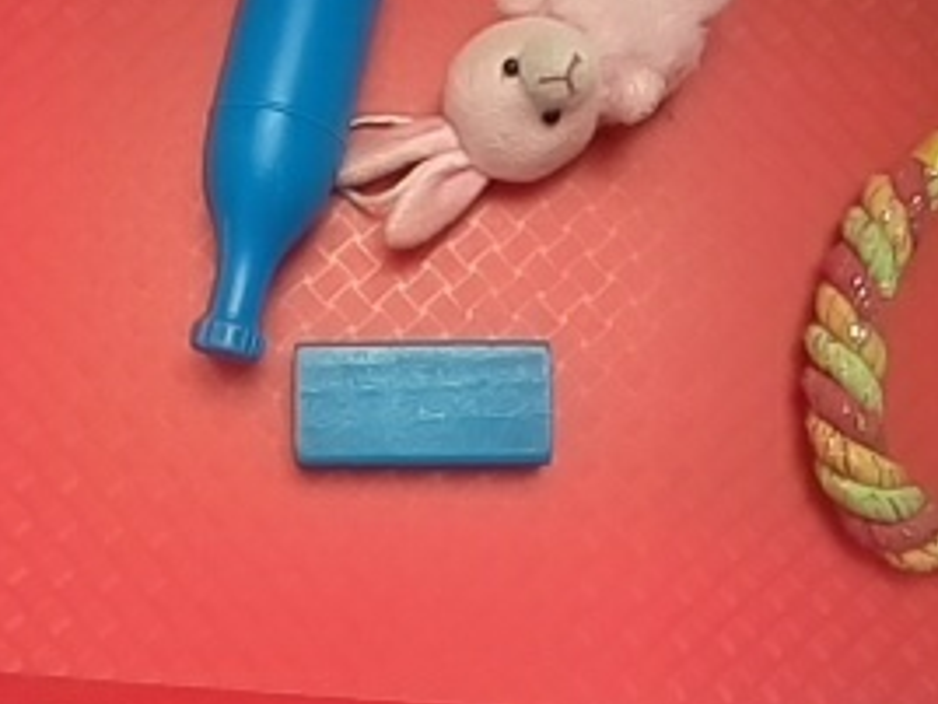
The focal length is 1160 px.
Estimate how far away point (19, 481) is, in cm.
28.8
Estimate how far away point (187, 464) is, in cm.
28.7
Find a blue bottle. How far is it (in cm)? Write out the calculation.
Position in the image: (278, 103)
Edge pixels: (214, 114), (343, 146)
Size in pixels = √((343 - 214)² + (146 - 114)²) = 133 px
Real size ≈ 3.1 cm
Depth = focal length × real size / size in pixels = 1160 × 3.1 / 133 = 27.0 cm
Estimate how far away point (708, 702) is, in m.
0.278
